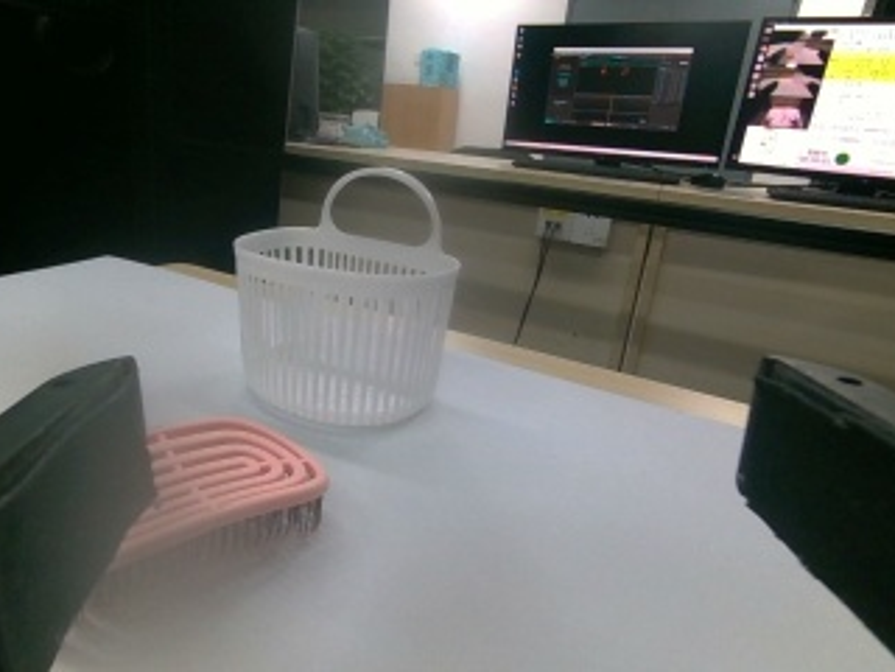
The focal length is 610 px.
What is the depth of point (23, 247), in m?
1.445
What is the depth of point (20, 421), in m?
0.069
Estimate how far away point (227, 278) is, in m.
0.725
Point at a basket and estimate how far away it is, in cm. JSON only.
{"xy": [345, 295], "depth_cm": 32.0}
